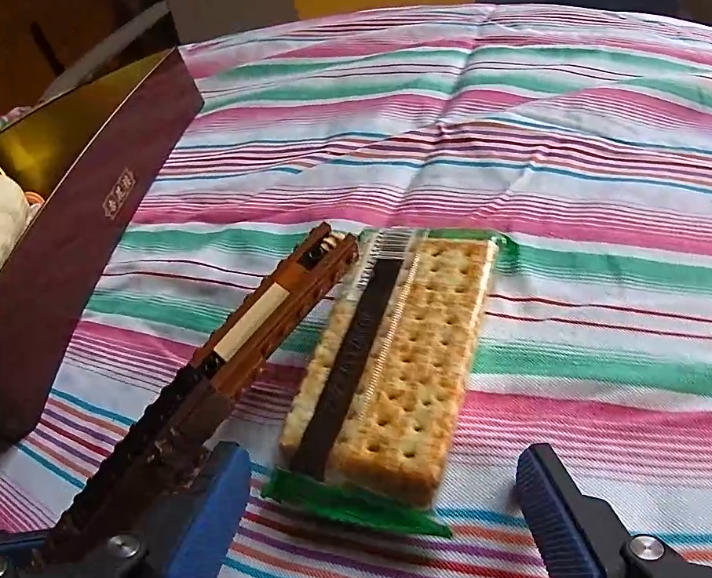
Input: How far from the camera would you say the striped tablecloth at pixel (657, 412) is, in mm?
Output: 118 millimetres.
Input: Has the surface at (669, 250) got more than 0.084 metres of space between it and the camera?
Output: Yes.
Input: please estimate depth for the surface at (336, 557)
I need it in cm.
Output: 11.7 centimetres.
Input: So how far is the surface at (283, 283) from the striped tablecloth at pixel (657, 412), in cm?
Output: 12.2 centimetres.
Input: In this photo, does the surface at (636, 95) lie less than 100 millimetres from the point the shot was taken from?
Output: No.
